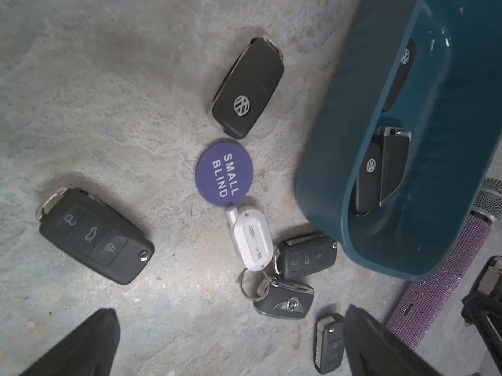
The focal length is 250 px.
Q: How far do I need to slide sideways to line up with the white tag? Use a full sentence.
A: Relative to the jaws, the side-to-side position of the white tag is 1.5 cm right.
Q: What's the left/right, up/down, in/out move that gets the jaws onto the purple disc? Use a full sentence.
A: Seen from the gripper's frame, the fingertips reach the purple disc by moving 0.6 cm left, 0.6 cm up and 10.3 cm forward.
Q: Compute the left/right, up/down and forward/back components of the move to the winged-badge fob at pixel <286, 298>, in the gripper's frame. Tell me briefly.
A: You'd move 4.8 cm right, 10.0 cm down and 8.6 cm forward.
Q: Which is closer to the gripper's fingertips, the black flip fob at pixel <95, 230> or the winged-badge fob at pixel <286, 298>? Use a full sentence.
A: Of the black flip fob at pixel <95, 230> and the winged-badge fob at pixel <286, 298>, the one closer to the gripper's fingertips is the black flip fob.
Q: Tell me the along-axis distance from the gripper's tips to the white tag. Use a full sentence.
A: Measured along the approach axis, the fingertips are short of the white tag by 9.1 cm.
